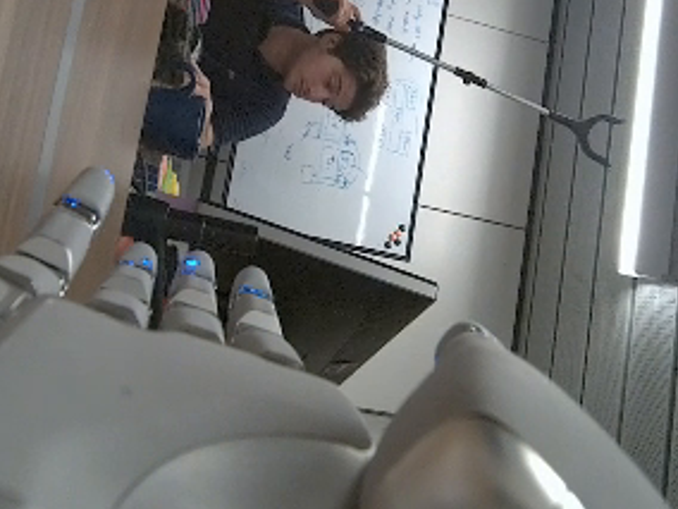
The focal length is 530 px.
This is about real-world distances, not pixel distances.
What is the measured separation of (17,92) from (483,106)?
8.344 feet

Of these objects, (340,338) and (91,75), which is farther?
(340,338)

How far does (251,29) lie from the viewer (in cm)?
135.2

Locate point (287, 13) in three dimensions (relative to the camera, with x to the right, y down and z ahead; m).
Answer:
(-0.140, -0.599, 1.364)

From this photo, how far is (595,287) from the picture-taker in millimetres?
2123

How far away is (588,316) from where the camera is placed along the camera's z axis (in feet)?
7.07

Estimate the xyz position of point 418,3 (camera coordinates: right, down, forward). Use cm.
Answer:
(31.6, -93.2, 207.1)

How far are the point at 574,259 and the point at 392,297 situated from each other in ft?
5.61

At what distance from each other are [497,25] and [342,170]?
1.16m

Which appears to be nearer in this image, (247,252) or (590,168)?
(247,252)

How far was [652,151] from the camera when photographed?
1.82 meters

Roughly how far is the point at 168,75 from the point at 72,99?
1.285 ft

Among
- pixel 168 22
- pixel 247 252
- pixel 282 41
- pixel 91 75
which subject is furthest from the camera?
pixel 282 41

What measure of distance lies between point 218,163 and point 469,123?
124.8 cm

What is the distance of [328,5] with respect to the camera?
3.928 ft

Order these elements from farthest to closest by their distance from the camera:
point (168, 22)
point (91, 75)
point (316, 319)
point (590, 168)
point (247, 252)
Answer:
point (590, 168), point (316, 319), point (247, 252), point (168, 22), point (91, 75)

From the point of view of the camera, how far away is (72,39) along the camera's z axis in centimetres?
28.0

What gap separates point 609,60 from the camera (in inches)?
86.11

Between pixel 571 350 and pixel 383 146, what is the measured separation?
41.92 inches

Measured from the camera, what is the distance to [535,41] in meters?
2.58

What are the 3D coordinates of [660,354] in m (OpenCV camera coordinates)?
(1.036, 0.292, 1.826)

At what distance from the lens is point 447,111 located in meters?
2.53

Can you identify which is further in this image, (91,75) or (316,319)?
(316,319)
